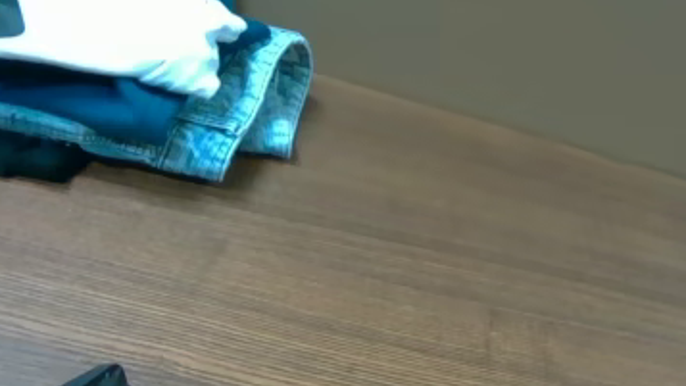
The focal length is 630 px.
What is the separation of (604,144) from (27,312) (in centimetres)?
51.5

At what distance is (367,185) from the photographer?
467 millimetres

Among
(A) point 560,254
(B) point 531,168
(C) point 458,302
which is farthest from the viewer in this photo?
(B) point 531,168

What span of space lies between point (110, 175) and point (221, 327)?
14.3 cm

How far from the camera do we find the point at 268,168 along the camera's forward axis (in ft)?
1.502

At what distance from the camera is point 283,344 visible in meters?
0.326

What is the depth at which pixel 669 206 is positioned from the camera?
554mm

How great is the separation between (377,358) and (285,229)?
112mm

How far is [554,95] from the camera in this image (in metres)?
0.584

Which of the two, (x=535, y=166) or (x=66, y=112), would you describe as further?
(x=535, y=166)

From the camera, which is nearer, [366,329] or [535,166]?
[366,329]

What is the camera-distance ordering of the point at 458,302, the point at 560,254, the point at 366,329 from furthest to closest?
the point at 560,254 → the point at 458,302 → the point at 366,329

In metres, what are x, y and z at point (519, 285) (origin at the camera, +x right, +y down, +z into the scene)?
(0.118, 0.062, 0.406)

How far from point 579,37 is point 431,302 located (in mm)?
317

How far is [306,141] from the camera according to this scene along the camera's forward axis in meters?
0.502

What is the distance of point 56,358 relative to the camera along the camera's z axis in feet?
0.970

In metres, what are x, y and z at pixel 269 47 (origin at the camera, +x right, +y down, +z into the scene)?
(-0.054, -0.112, 0.487)

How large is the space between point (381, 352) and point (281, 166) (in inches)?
7.04

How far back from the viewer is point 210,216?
40.1cm

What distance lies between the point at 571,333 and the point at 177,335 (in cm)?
22.9

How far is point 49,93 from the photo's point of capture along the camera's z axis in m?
0.391

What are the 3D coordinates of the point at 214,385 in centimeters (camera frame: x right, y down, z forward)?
(-5.7, 8.7, 29.8)

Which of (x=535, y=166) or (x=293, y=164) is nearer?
(x=293, y=164)
